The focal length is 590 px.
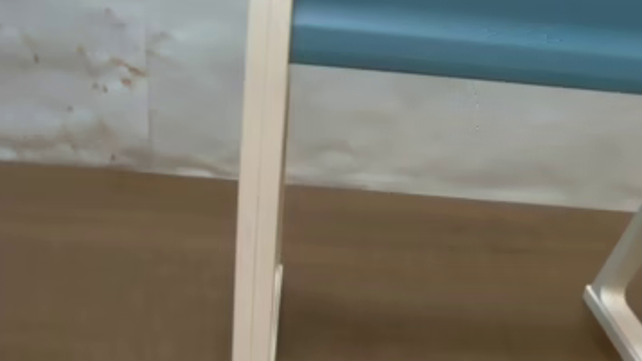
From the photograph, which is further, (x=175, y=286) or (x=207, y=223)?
(x=207, y=223)

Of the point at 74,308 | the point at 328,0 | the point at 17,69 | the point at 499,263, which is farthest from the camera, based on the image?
the point at 17,69

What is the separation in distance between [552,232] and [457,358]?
245 mm

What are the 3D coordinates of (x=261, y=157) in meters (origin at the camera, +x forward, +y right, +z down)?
(0.308, -0.030, -0.011)

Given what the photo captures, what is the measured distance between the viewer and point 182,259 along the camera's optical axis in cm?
50.8

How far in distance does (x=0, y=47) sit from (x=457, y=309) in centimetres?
51.2

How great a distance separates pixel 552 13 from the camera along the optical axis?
30.3cm

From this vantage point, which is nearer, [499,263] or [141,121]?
[499,263]

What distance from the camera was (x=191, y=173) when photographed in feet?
2.151

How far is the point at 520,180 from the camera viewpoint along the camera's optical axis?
65.7 centimetres

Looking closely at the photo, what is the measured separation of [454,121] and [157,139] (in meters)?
0.318

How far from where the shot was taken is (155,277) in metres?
0.483

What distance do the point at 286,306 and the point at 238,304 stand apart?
0.467 feet

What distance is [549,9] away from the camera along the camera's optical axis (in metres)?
0.303

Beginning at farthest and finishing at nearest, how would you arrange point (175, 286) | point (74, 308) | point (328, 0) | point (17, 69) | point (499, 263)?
point (17, 69)
point (499, 263)
point (175, 286)
point (74, 308)
point (328, 0)

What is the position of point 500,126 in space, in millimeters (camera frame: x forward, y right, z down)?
(636, 193, -57)

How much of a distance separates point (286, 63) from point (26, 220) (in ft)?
1.204

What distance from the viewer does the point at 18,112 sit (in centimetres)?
63.4

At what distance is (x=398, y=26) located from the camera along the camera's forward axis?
0.302m

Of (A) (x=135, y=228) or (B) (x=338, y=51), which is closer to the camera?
(B) (x=338, y=51)

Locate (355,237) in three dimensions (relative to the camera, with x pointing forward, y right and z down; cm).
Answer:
(56.7, 3.3, 5.6)

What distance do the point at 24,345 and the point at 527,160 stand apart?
517mm

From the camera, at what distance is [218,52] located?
23.97 inches
